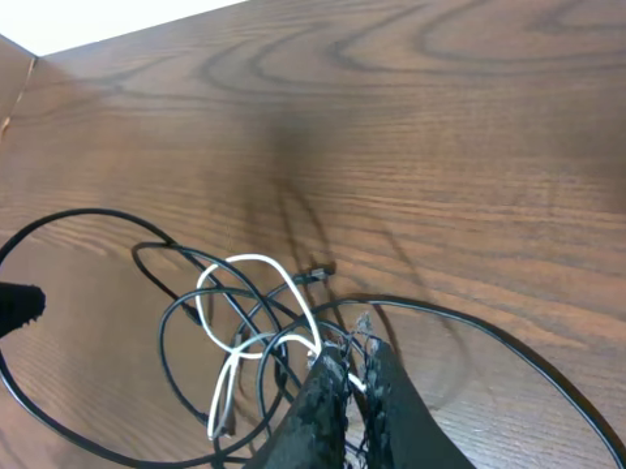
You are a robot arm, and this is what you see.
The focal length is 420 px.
The distance from the camera to the surface at 305,395 is 74 millimeters.
The surface at 288,417 sits 68 millimeters from the camera.
The distance of the surface at 80,328 from the surface at 254,110 is about 332 millimeters.
